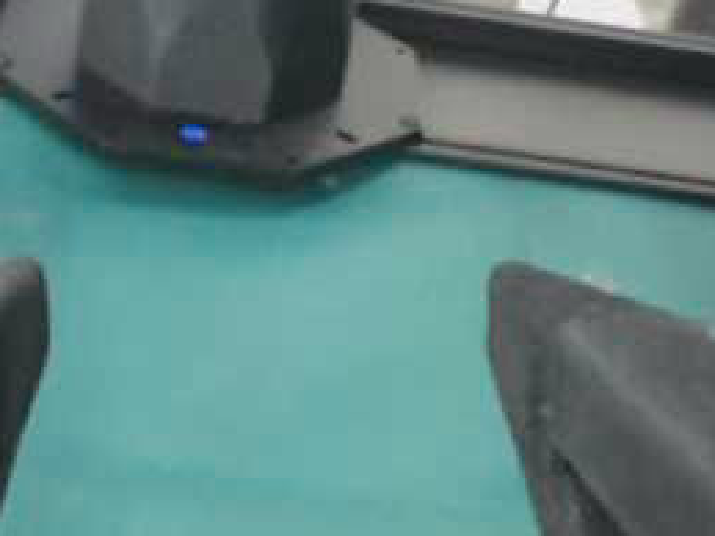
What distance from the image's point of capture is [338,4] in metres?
0.824

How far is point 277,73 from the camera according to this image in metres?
0.813

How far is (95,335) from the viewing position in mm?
672

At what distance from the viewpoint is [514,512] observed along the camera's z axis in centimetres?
62.4

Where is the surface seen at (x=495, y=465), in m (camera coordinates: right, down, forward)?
(0.049, 0.071, 0.646)

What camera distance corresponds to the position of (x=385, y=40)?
0.922 meters

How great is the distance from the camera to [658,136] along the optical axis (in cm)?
93.3

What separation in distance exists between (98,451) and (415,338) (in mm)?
151

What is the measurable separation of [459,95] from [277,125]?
148 mm

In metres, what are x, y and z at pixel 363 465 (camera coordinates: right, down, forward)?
(0.002, 0.069, 0.633)

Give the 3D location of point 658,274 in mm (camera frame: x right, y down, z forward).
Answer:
(131, 3, 792)

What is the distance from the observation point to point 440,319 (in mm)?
725

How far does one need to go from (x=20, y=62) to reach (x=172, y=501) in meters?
0.304

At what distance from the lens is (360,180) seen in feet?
2.668

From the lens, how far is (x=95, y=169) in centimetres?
78.0

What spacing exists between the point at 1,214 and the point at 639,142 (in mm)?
350

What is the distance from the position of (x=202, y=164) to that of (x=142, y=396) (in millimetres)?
166

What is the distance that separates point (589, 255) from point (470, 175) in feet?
0.247
